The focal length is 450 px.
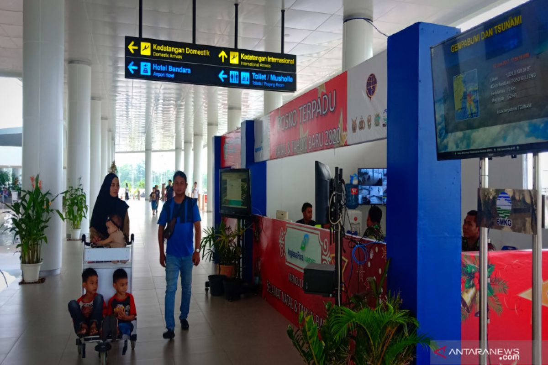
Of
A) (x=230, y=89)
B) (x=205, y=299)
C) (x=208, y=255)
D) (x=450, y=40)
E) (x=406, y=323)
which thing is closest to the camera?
(x=450, y=40)

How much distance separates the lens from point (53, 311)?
5352mm

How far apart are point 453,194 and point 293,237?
2.48m

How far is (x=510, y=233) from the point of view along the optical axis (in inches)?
233

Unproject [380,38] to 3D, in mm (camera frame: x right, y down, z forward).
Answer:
(2220, -3012, 9469)

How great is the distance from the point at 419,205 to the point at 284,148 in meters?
3.03

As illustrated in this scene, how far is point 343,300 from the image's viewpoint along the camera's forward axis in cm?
387

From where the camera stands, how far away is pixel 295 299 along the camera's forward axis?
16.3ft

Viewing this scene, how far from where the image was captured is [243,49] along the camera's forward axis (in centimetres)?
670

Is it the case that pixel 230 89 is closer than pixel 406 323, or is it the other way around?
pixel 406 323

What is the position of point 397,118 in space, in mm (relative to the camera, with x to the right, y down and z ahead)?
(828, -428, 3023)

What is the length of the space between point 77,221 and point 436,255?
35.1 ft

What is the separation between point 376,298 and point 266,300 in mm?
3127

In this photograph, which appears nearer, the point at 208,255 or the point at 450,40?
the point at 450,40

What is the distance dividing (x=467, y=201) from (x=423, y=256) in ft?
13.6

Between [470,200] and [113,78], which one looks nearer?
[470,200]

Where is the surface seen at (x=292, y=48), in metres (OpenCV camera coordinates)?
(0.42, -2.99, 10.07)

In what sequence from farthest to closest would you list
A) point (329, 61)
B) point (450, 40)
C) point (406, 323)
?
point (329, 61) > point (406, 323) > point (450, 40)

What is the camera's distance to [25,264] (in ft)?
22.3

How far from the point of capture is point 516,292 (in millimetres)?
3244

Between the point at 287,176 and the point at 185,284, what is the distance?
783cm

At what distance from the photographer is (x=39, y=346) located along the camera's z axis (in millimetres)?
4164

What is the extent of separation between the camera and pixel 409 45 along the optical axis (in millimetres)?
2875
